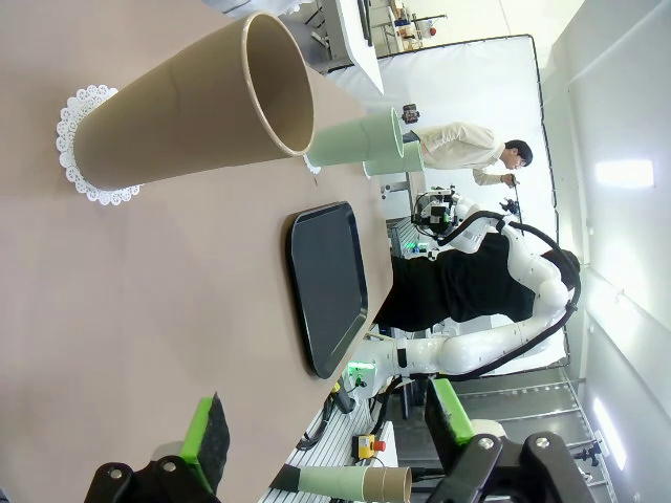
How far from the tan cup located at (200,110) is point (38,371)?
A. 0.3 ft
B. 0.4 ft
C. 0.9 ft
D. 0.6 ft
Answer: D. 0.6 ft
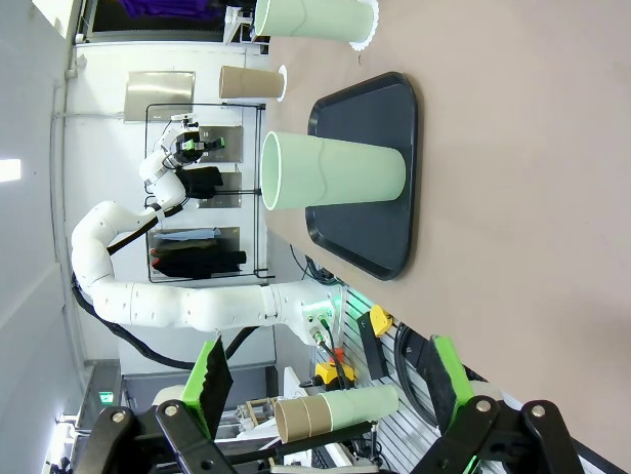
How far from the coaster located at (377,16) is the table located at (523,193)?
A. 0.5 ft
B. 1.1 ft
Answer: B. 1.1 ft
